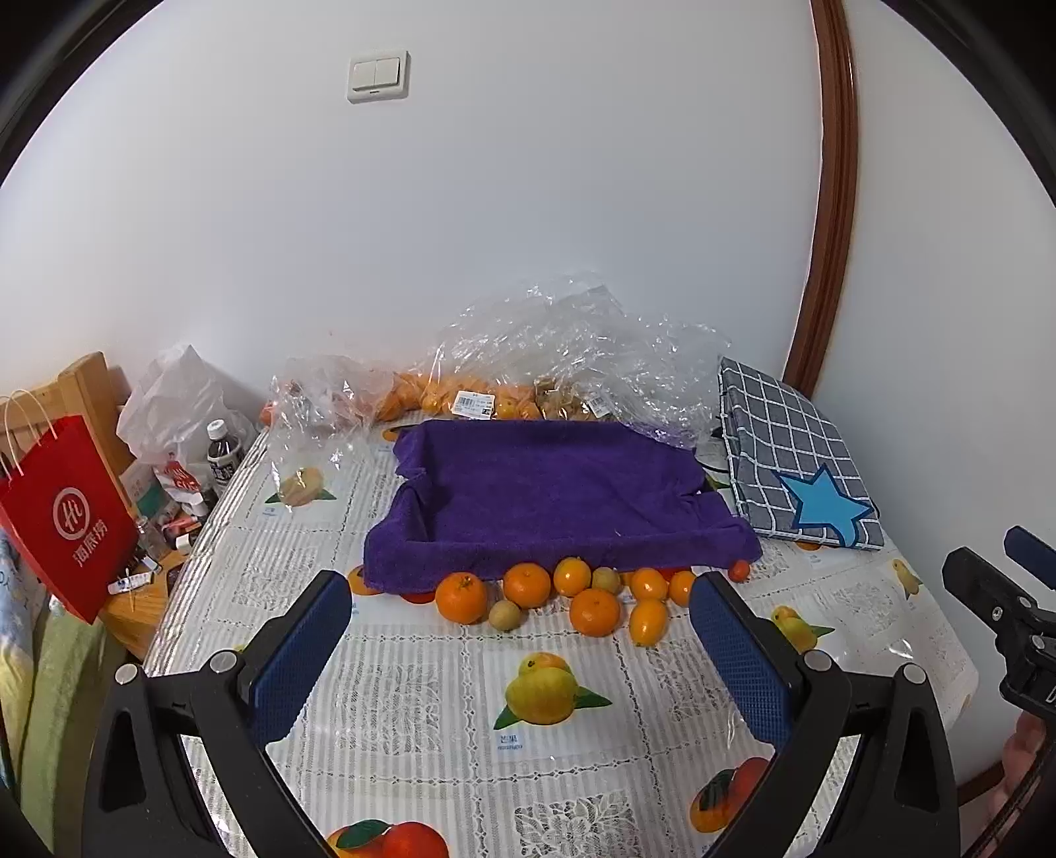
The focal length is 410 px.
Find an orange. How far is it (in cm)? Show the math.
Location: (462, 598)
Opposite edges: (434, 599), (489, 599)
Size in the image = 489 − 434 = 55 px
True size ≈ 4.4 cm
Depth = focal length × true size / size in the image = 410 × 4.4 / 55 = 32.8 cm
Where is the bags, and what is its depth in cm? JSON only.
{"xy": [581, 344], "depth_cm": 56.9}
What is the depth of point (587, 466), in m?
0.492
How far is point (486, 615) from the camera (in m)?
0.320
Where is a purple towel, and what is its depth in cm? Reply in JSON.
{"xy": [555, 502], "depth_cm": 43.6}
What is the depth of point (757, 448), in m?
0.498
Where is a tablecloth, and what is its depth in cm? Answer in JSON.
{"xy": [423, 693], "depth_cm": 25.5}
